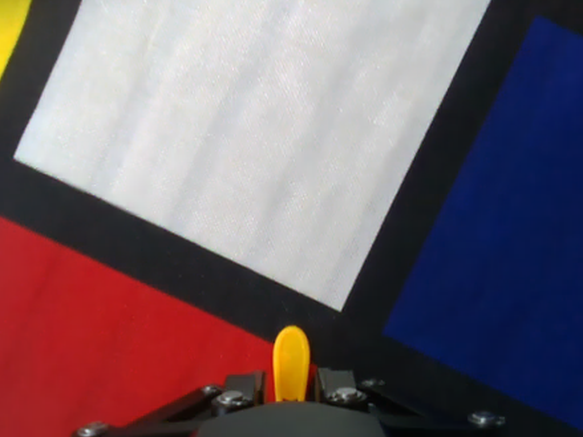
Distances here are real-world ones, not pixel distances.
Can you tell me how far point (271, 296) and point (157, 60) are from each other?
0.121 m

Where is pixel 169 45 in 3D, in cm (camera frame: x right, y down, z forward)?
(-5.6, -7.9, 27.6)

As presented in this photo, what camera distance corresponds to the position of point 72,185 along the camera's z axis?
11.03 inches

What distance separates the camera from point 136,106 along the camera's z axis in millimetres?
278

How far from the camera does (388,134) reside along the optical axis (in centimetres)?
27.3

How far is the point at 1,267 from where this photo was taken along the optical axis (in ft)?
0.928

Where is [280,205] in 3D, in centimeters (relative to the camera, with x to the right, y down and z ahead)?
(-0.5, -0.6, 27.6)

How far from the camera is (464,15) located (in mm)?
270

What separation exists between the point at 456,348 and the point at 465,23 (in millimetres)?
148

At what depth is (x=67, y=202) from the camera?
281 mm

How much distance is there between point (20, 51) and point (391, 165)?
0.178m

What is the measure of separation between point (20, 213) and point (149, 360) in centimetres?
9.1

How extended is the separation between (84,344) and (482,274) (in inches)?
7.37

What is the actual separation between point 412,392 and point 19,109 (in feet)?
0.733

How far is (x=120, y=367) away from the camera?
28.2 cm

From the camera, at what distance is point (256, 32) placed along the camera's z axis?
27.4 centimetres

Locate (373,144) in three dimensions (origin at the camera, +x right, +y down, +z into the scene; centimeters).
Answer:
(3.8, -3.4, 27.4)

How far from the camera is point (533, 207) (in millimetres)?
271
